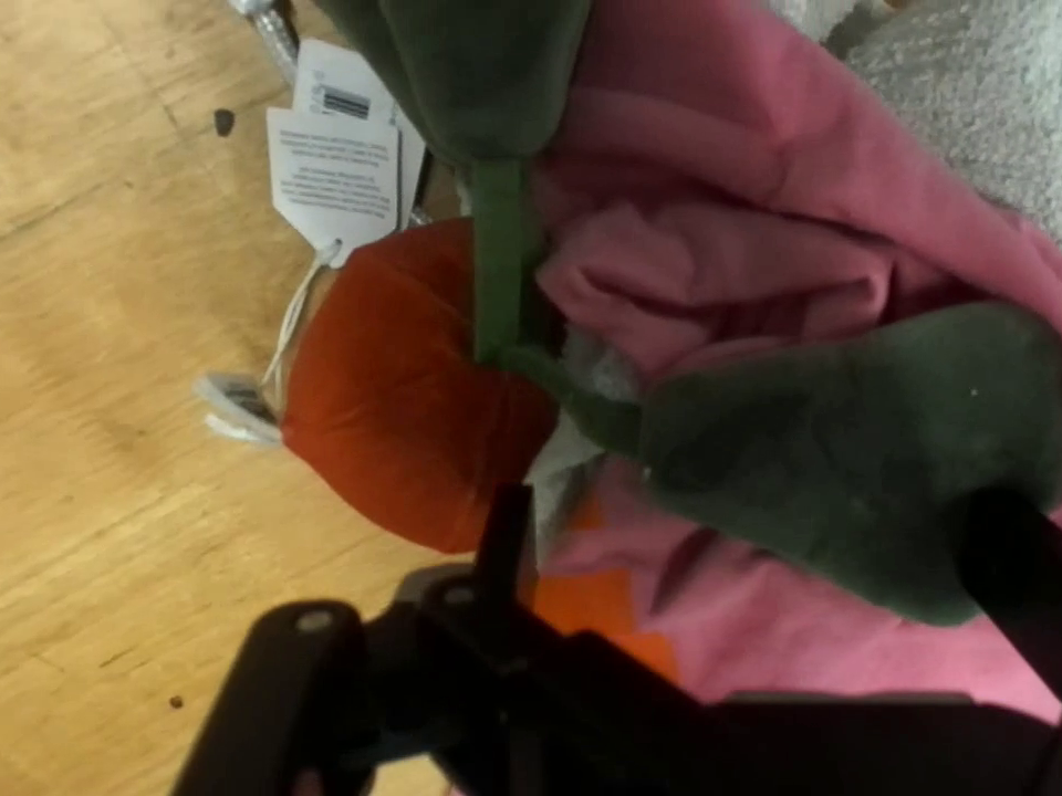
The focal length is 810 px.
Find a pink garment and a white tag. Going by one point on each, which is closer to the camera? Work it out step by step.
Pink garment: at (762, 224), depth ≈ 14.6 cm
White tag: at (330, 150), depth ≈ 20.4 cm
Comparison: 14.6 < 20.4
Answer: pink garment
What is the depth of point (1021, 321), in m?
0.137
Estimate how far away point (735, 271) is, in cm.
14.7
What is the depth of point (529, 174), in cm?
15.5
